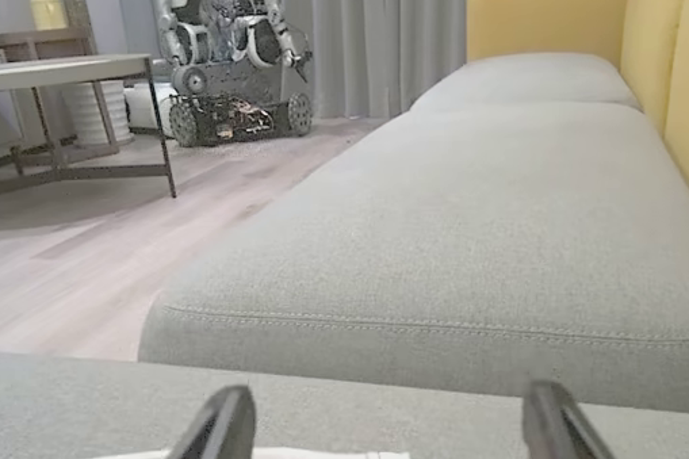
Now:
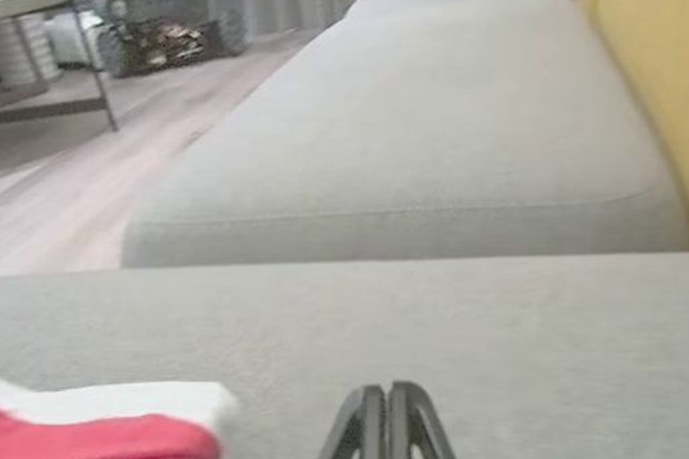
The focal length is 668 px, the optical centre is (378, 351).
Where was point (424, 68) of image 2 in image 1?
[485, 170]
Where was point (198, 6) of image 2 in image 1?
[271, 87]
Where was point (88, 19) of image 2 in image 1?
[165, 90]
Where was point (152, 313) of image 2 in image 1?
[143, 432]
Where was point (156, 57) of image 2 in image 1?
[224, 131]
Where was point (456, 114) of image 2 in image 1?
[517, 223]
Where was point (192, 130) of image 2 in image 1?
[248, 203]
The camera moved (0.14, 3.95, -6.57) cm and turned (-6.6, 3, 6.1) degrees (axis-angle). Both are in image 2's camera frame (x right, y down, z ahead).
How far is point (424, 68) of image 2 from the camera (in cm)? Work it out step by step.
Match in image 1: (485, 170)
Lens distortion: small
Without the rotation = (485, 170) rotated by (6.6, -3, -6.1) degrees = (428, 77)
Shift in y = 77 - 68 = 9 px, too small to triangulate
Estimated depth ~ 87.8 cm
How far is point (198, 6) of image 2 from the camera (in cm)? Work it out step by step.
Match in image 1: (271, 87)
Lens distortion: small
Without the rotation = (271, 87) rotated by (6.6, -3, -6.1) degrees = (194, 6)
Shift in x = 194 - 198 = -4 px, too small to triangulate
Estimated depth ~ 316.9 cm
